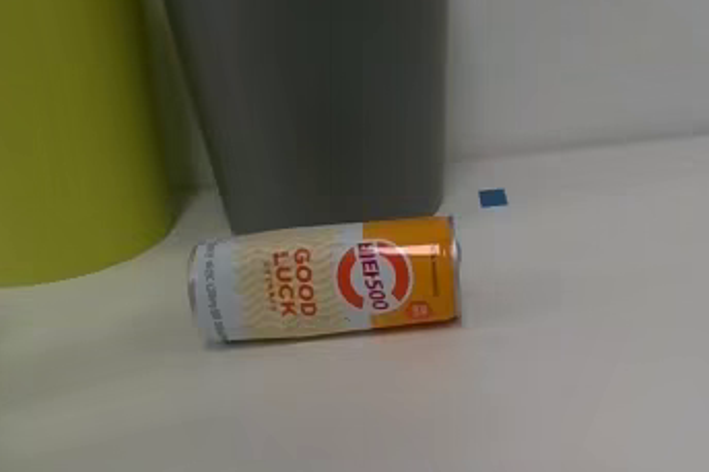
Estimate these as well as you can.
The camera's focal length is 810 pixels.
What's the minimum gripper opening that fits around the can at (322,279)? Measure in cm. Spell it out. Five centimetres.
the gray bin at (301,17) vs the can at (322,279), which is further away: The gray bin.
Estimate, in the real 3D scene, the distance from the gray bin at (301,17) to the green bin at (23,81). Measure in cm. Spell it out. Seventeen centimetres.
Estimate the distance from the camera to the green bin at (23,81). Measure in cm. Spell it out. Forty-seven centimetres.
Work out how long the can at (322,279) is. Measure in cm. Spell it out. Thirteen centimetres.
